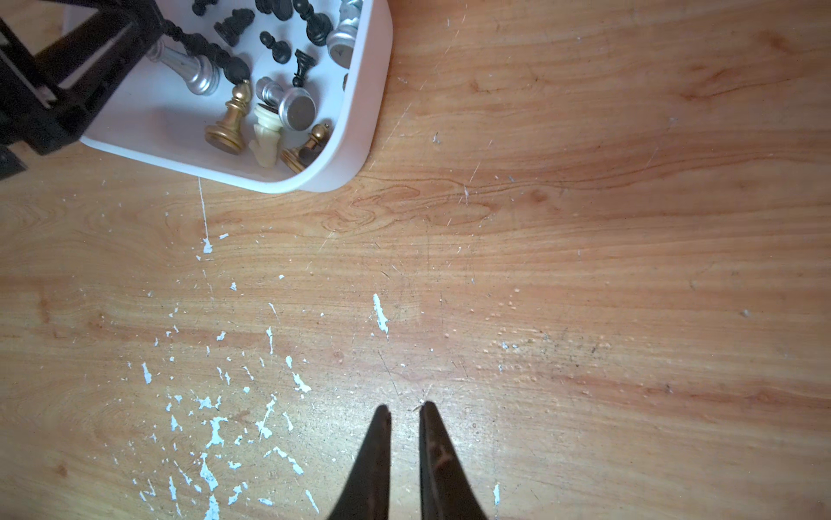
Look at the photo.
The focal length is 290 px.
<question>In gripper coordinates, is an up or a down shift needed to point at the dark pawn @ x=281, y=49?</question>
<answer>up</answer>
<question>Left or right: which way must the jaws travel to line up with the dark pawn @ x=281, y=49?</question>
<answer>left</answer>
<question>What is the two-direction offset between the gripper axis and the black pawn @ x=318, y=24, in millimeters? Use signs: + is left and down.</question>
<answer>68, -133</answer>
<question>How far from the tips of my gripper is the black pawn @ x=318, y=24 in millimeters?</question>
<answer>252</answer>
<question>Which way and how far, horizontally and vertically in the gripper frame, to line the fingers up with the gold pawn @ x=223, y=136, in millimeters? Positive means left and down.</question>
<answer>148, -62</answer>
